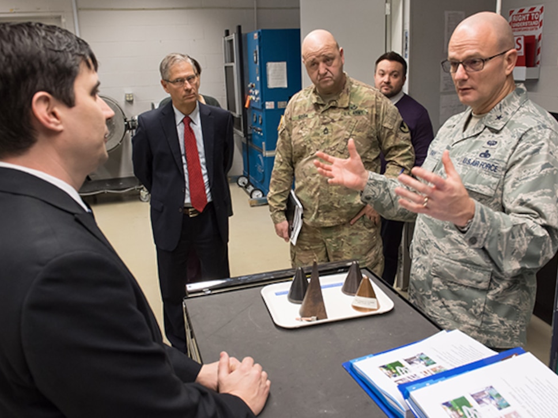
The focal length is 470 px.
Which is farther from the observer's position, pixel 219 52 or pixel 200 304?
pixel 219 52

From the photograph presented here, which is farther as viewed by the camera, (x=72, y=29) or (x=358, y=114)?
(x=72, y=29)

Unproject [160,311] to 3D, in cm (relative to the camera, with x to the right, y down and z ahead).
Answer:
(-84, 73, 330)

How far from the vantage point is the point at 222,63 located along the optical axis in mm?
6481

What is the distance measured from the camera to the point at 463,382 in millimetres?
965

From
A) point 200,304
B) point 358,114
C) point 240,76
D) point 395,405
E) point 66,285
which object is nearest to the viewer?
point 66,285

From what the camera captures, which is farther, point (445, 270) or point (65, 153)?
point (445, 270)

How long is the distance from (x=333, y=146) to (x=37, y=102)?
5.64 ft

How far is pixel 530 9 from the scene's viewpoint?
3.46 m

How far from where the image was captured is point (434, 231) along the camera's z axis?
5.27 feet

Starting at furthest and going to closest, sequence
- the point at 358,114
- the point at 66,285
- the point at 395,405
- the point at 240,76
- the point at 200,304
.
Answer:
the point at 240,76
the point at 358,114
the point at 200,304
the point at 395,405
the point at 66,285

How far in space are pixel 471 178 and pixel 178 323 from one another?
75.8 inches

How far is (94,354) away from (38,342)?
8cm

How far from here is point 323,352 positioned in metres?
1.21

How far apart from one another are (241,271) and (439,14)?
2474mm

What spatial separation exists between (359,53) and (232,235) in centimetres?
217

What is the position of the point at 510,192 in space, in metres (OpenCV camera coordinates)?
(0.68, -0.05, 1.39)

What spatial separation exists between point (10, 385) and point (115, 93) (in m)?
5.98

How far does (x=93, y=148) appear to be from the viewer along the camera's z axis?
84 cm

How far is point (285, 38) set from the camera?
17.0 ft

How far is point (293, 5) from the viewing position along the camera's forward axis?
6.54 m

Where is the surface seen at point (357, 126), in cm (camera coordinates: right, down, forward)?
(38, -40, 230)

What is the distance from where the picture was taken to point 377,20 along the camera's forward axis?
11.4 ft
